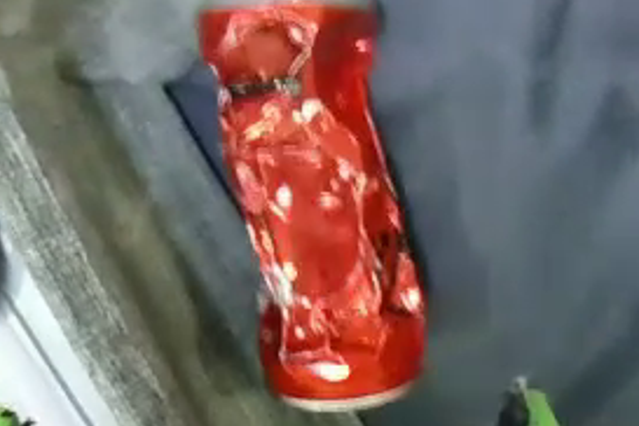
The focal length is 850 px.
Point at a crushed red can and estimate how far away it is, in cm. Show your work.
Location: (314, 202)
Opposite edges: (238, 203), (390, 177)
Size in pixels = sqrt((390 - 238)^2 + (203 - 177)^2) = 154 px
Real size ≈ 4.5 cm
Distance = focal length * real size / size in pixels = 850 * 4.5 / 154 = 24.8 cm
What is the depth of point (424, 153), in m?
0.27
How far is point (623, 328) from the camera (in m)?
0.26
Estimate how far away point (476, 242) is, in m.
0.27
